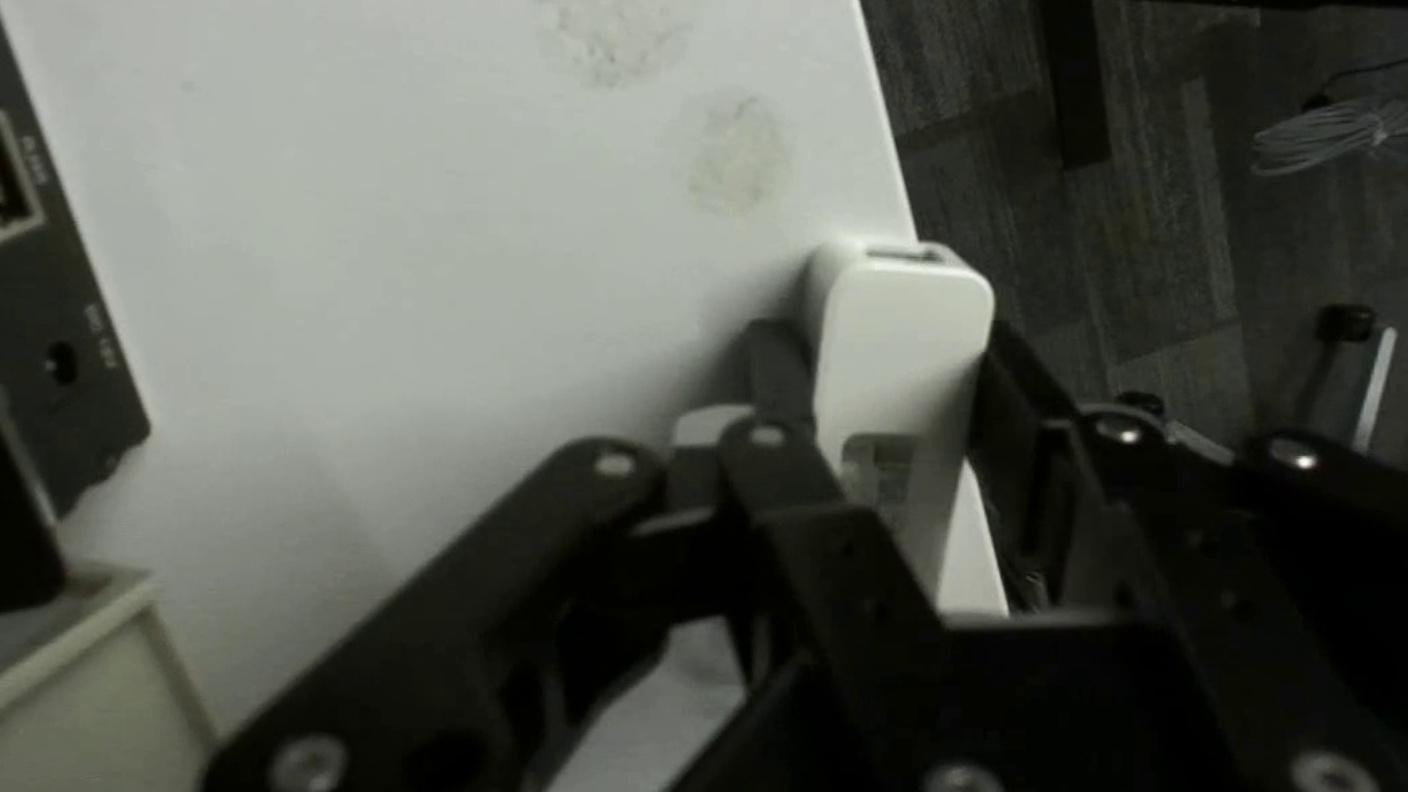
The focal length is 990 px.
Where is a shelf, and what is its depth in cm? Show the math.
Position in the image: (401, 178)
Endpoints: (98, 280), (867, 30)
Apparent span = sqrt((867 - 98)**2 + (280 - 30)**2) = 809 px
Real span ~ 13.2 cm
Depth = focal length * real span / apparent span = 990 * 13.2 / 809 = 16.2 cm
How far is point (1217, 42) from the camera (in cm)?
155.6
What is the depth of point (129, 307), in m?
0.17
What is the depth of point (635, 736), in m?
0.20
